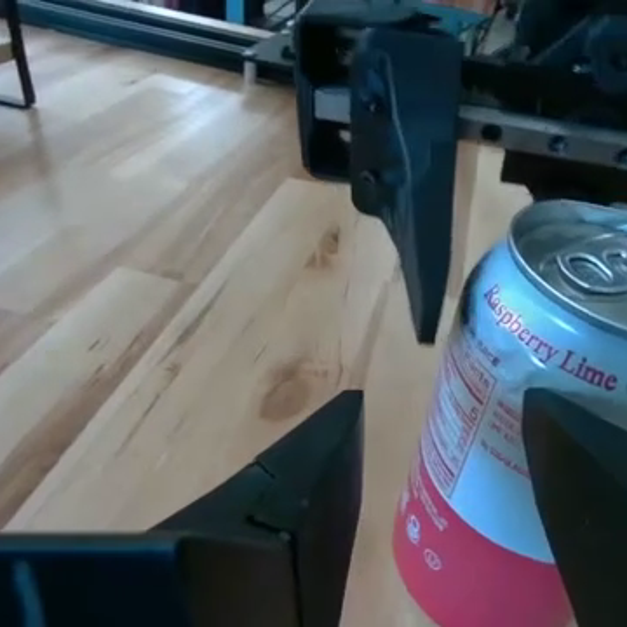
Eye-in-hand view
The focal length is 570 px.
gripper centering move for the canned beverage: Right 2.9 centimeters, then up 2.0 centimeters.
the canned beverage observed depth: 10.5 centimeters.
